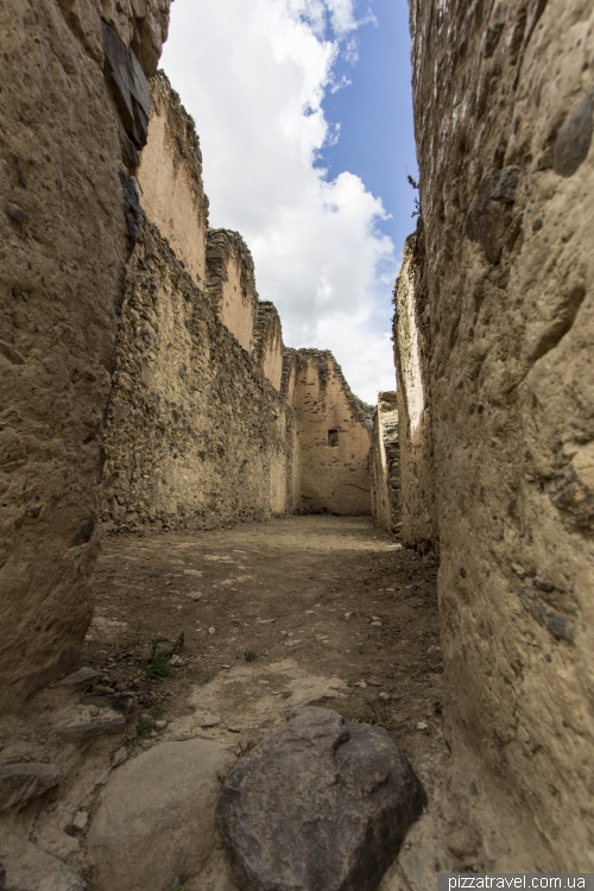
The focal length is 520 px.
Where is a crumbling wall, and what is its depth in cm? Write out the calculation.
Pixel: (415, 397)
Edges: (419, 221), (419, 549)
Size in pixels = 549 - 221 = 328 px
Physical size ≈ 280.0 cm
Depth = focal length · physical size / size in pixels = 520 · 280.0 / 328 = 443.9 cm
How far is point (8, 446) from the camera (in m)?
1.835
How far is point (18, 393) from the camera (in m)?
1.857
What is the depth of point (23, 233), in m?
1.882
